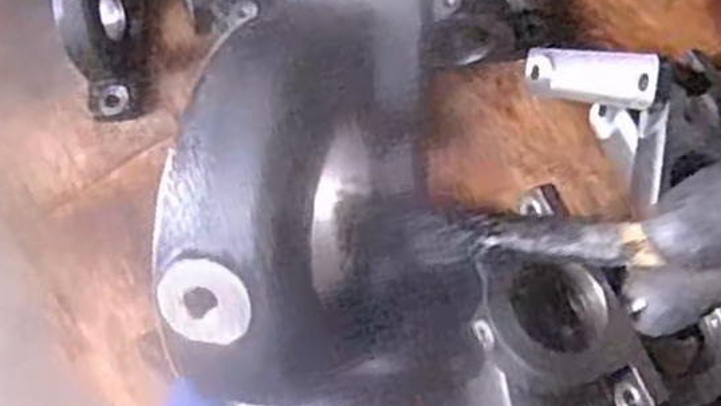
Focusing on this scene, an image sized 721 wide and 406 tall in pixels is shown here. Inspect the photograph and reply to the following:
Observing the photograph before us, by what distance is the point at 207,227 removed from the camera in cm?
20.4

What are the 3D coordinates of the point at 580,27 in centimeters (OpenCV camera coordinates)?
(18.1, -14.4, 75.5)

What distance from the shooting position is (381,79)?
25.7 centimetres

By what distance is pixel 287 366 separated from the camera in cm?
25.7

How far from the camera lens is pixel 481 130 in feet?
2.514

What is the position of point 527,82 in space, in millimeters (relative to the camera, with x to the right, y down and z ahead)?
(136, -98, 759)

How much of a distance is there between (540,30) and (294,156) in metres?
0.542

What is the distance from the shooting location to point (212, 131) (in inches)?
8.16

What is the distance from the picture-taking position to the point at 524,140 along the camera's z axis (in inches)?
30.24

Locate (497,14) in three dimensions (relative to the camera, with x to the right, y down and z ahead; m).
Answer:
(0.111, -0.152, 0.749)

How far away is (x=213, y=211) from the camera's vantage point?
0.671 ft

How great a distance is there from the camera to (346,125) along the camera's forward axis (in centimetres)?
25.6

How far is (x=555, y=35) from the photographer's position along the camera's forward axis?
75.3cm
